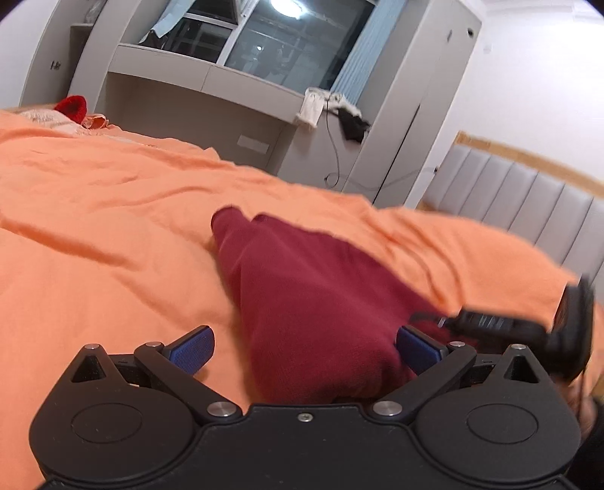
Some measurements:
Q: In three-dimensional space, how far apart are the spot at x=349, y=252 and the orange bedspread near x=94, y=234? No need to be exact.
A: My estimate is 0.3 meters.
